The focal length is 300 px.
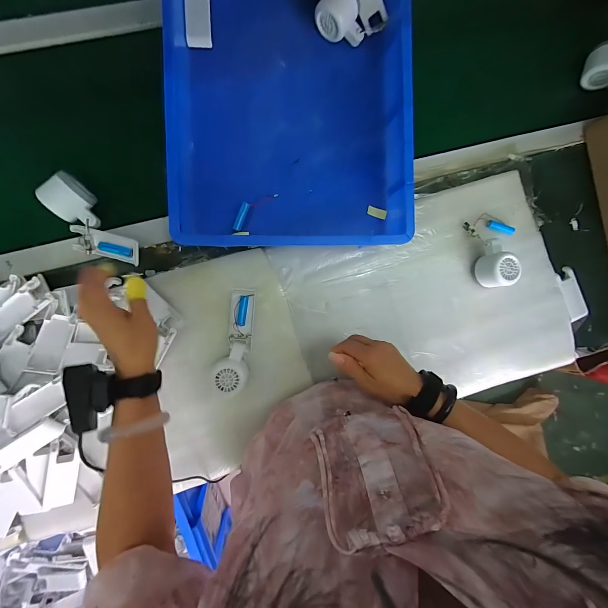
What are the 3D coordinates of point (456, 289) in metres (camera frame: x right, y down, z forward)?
(0.272, -0.027, 0.531)

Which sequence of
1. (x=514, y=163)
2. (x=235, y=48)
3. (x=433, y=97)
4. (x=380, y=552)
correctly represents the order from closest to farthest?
1. (x=380, y=552)
2. (x=235, y=48)
3. (x=514, y=163)
4. (x=433, y=97)

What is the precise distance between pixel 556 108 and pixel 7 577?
150.8cm

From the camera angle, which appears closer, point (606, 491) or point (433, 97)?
point (606, 491)

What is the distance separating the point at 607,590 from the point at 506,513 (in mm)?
55

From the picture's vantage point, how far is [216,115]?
19.50 inches

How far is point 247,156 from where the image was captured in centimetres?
51.1

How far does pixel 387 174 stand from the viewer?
0.510m

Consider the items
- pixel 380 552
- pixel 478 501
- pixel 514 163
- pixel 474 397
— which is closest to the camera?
pixel 380 552

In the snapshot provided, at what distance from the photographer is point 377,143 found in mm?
515

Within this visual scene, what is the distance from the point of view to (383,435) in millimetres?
294

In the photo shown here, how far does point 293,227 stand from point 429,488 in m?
0.413

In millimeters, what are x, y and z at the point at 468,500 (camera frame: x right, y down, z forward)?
(127, 152, 229)

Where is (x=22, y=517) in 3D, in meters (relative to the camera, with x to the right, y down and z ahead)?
(-0.440, 0.333, 0.463)

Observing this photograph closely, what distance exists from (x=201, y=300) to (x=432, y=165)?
18.38 inches

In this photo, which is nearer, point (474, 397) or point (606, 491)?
point (606, 491)

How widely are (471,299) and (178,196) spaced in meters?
0.515

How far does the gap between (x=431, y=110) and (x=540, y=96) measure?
286 millimetres

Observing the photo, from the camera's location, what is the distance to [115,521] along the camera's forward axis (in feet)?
1.005

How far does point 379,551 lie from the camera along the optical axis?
20.1 centimetres

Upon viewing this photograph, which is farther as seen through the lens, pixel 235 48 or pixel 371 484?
pixel 235 48

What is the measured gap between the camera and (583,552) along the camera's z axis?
7.29 inches

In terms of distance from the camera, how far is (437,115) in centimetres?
86.7
